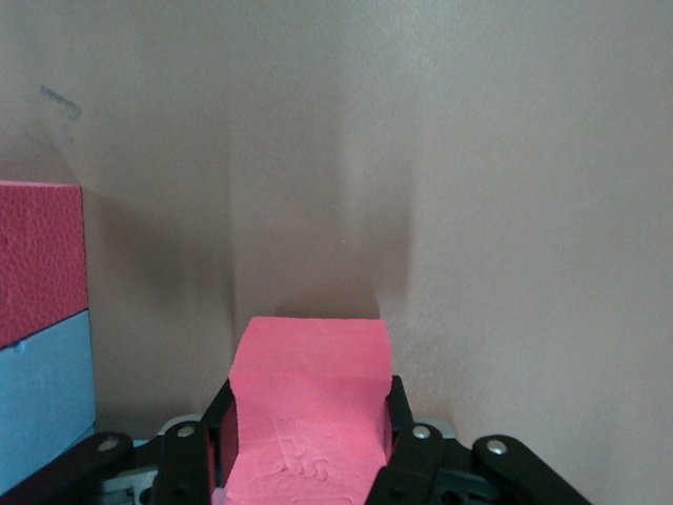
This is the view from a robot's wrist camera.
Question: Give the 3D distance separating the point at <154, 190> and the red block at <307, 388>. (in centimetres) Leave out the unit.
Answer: 11.7

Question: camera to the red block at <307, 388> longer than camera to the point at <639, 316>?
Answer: No.

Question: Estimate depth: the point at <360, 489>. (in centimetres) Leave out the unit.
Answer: 14.3

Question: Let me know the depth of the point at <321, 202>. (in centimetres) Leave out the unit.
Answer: 18.8

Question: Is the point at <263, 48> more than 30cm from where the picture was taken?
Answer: No.

